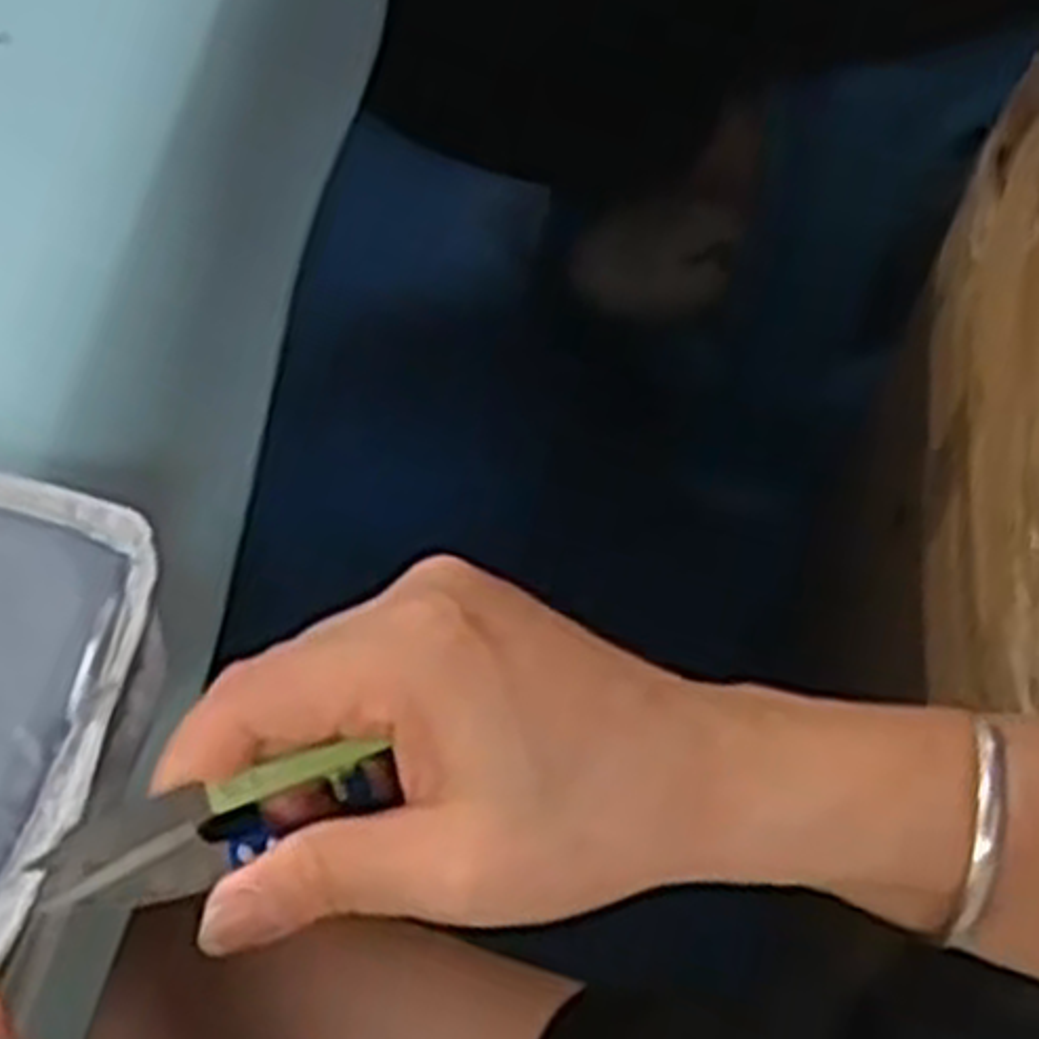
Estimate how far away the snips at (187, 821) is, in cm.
36.4
